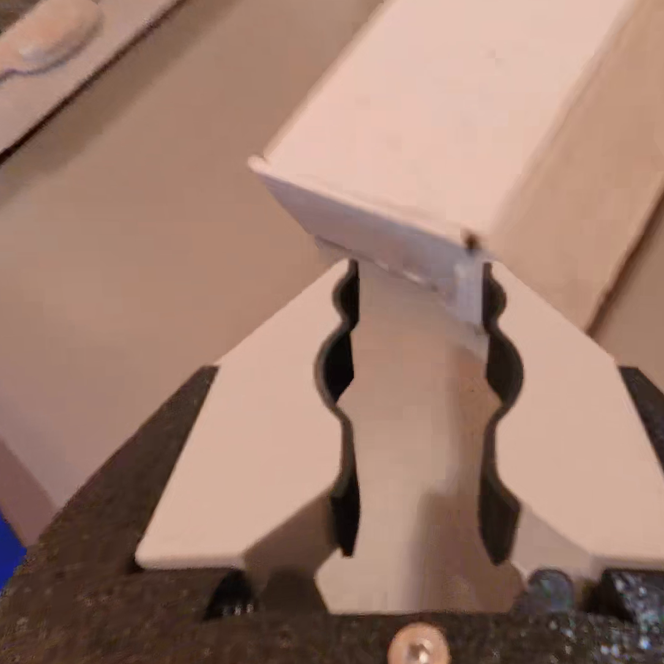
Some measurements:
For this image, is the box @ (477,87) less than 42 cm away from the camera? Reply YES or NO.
YES
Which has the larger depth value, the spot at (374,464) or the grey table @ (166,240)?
the grey table @ (166,240)
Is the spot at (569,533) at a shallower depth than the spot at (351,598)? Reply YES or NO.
YES
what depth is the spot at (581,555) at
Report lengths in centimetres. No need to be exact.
about 6 cm
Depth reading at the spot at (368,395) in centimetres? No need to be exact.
about 20 cm
